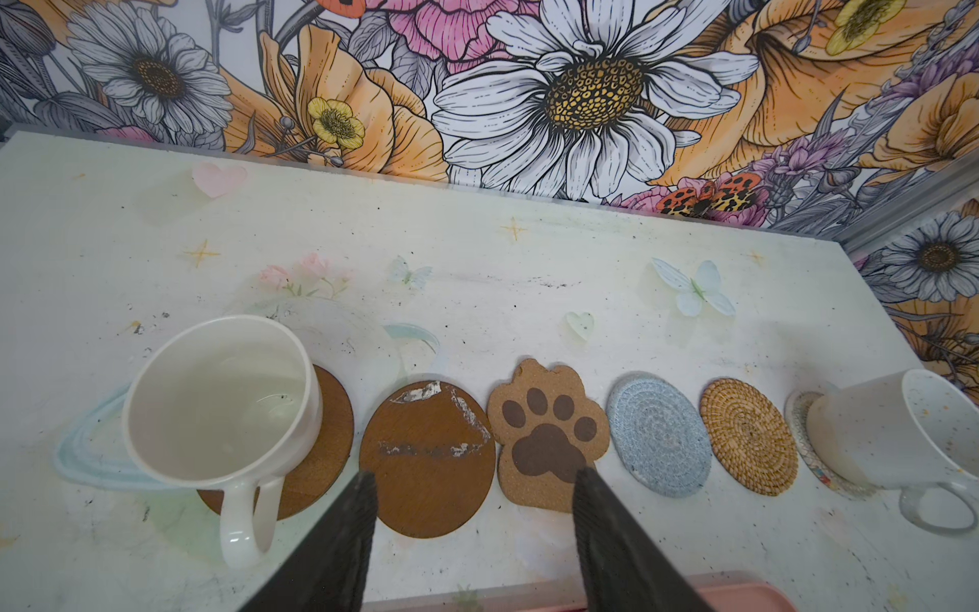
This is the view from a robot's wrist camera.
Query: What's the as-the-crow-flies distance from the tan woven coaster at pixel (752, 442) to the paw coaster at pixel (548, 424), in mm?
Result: 223 mm
